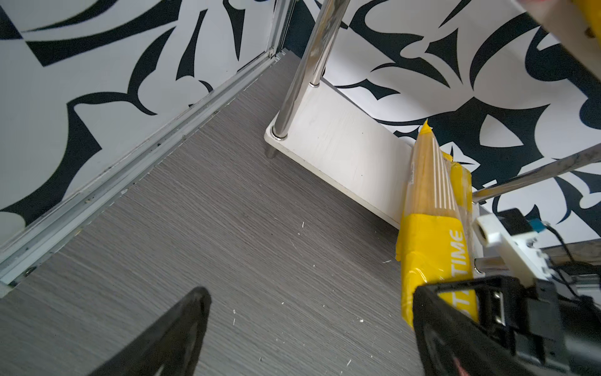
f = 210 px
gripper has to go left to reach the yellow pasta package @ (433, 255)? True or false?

false

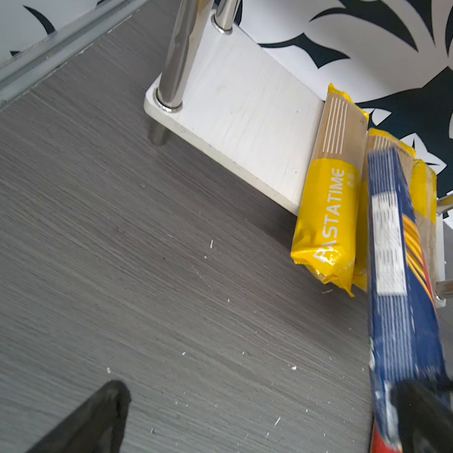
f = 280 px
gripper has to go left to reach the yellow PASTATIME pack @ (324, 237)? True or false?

false

